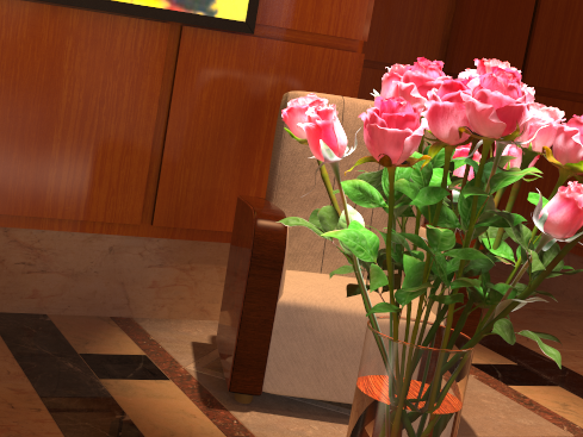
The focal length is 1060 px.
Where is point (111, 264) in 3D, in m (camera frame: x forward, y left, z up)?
(3.93, 0.68, -0.18)

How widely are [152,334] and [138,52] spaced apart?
1025mm

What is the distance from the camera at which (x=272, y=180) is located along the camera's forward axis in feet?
11.9

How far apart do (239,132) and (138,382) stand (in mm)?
1131

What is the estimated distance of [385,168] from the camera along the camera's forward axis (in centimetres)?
109

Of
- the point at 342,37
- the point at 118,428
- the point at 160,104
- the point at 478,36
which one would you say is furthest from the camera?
the point at 478,36

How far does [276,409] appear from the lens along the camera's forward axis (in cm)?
331

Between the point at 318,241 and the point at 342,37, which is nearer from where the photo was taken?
the point at 318,241

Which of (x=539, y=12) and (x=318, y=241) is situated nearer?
(x=318, y=241)

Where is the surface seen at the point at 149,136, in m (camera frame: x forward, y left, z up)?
(3.84, 0.52, 0.30)

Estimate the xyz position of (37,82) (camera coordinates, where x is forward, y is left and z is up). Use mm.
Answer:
(3609, 884, 474)

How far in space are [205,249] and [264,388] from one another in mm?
948

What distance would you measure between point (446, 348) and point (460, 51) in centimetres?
582

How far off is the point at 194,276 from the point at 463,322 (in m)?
2.93

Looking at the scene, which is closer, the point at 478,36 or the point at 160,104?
the point at 160,104

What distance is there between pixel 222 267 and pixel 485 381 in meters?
1.08

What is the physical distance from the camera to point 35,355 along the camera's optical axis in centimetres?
338

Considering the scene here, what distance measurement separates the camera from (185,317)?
4.12 m

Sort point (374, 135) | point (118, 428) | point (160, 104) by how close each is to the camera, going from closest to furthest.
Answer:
point (374, 135)
point (118, 428)
point (160, 104)

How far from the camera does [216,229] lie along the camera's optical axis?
13.3 ft

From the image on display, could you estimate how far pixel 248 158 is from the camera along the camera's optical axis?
13.3ft

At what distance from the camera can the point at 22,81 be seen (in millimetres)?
3584

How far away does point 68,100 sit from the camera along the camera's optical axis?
12.1 ft
